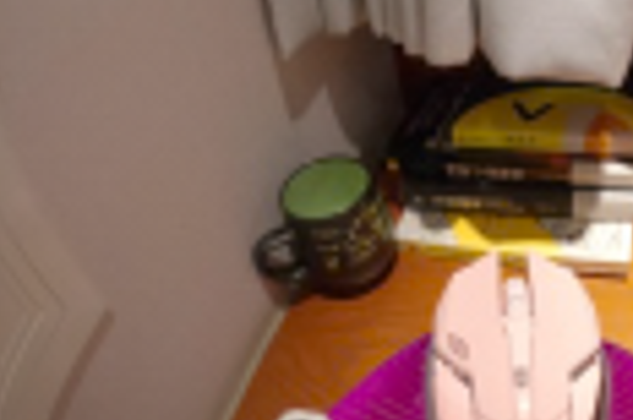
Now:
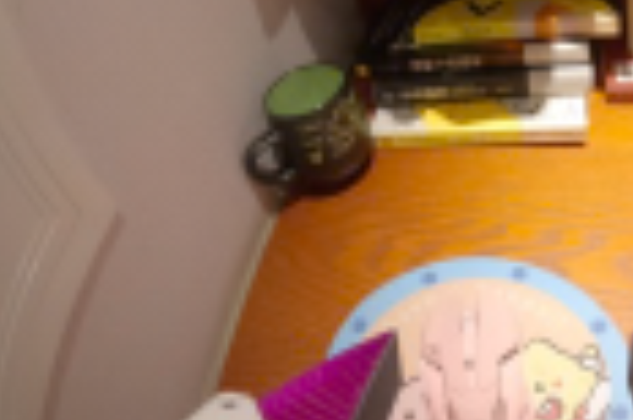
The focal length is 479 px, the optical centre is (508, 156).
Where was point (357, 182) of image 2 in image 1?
[376, 287]
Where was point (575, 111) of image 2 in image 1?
[620, 242]
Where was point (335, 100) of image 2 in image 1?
[357, 207]
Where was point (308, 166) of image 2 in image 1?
[322, 269]
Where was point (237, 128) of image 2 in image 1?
[248, 218]
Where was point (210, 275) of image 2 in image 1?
[208, 369]
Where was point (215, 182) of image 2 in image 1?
[220, 277]
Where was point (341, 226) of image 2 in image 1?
[352, 336]
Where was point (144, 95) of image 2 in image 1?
[143, 186]
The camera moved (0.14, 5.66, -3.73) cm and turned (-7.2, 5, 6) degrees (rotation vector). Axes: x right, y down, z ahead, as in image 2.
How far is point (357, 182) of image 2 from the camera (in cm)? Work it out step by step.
In image 1: (376, 287)
Lens distortion: too large to triangulate
Depth ≈ 44.2 cm
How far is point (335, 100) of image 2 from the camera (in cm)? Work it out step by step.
In image 1: (357, 207)
Lens distortion: too large to triangulate
Depth ≈ 38.3 cm
